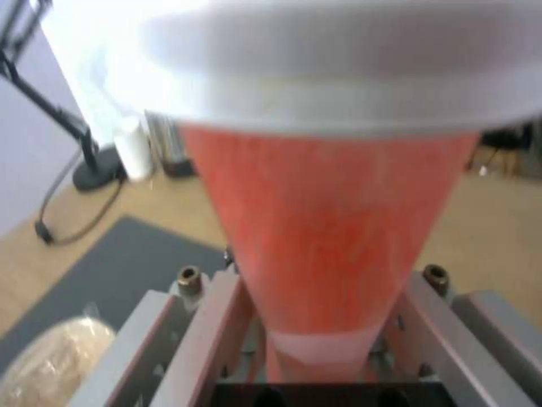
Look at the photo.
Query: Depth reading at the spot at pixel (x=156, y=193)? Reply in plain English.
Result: The z-distance from the camera to the spot at pixel (x=156, y=193) is 62.6 cm.
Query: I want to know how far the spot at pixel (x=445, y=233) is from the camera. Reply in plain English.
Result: Relative to the camera, the spot at pixel (x=445, y=233) sits at a depth of 41.3 cm.
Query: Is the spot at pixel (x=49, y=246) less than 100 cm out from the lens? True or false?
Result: True.
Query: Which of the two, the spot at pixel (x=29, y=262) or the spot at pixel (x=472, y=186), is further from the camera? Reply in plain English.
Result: Between the spot at pixel (x=29, y=262) and the spot at pixel (x=472, y=186), the greater distance from the camera belongs to the spot at pixel (x=29, y=262).
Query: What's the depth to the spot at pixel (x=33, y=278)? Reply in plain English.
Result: The range from the camera to the spot at pixel (x=33, y=278) is 50.7 cm.
